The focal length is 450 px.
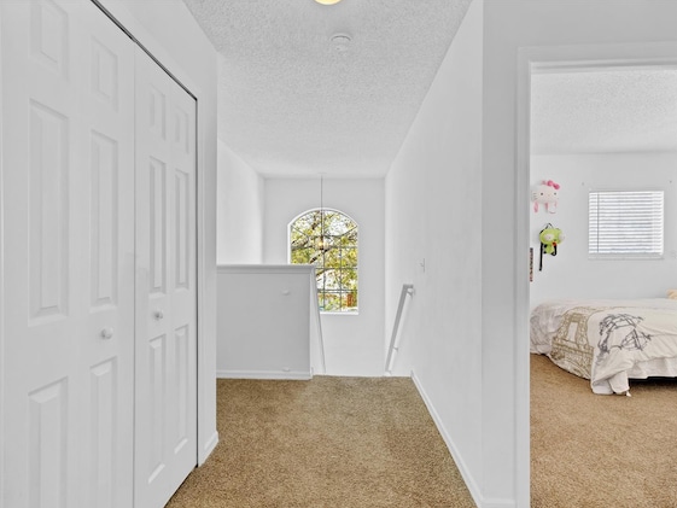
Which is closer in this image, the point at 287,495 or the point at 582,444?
the point at 287,495

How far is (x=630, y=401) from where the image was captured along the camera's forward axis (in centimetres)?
361

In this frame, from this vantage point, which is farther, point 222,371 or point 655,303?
point 655,303

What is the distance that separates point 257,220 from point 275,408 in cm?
398

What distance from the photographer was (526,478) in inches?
76.0

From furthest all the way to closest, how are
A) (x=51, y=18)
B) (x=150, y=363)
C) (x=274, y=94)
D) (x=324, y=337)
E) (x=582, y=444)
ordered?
(x=324, y=337) > (x=274, y=94) > (x=582, y=444) > (x=150, y=363) > (x=51, y=18)

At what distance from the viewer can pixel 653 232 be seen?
595 centimetres

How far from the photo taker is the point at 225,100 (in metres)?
3.46

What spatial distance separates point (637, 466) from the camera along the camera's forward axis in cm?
249

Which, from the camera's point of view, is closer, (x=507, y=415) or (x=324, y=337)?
(x=507, y=415)

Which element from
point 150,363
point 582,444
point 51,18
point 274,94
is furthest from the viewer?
point 274,94

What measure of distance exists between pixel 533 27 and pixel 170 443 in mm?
2431

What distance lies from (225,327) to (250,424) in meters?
1.22

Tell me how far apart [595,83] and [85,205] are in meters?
3.74

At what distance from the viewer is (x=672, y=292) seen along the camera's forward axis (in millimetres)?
5650

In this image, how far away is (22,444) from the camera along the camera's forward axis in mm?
1101

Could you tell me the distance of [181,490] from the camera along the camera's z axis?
2081 millimetres

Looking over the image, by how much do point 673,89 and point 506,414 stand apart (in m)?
3.29

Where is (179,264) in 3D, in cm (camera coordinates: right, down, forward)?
(-76, 5, 212)

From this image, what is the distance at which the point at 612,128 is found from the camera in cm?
478

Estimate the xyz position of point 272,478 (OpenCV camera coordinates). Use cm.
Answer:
(-33, 112, 222)

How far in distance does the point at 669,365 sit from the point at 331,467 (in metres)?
3.27

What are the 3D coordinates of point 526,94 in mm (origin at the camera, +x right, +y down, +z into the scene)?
(807, -684, 1936)
